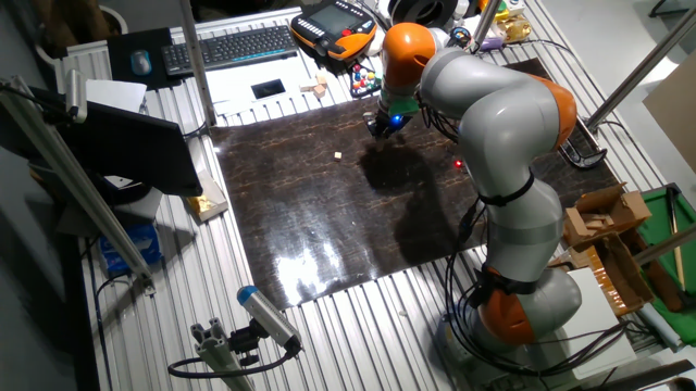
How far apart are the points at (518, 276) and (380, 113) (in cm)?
63.6
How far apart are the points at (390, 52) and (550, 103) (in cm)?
42.5
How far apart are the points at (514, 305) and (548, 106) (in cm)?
37.6
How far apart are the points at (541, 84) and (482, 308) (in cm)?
44.3
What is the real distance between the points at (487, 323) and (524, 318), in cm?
7.1
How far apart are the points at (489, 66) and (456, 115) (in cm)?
11.3
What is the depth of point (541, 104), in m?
0.83
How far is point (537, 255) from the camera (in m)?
0.92
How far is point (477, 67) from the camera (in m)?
0.96
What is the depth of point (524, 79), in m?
0.91
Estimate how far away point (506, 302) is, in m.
0.94
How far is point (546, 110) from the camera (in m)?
0.83
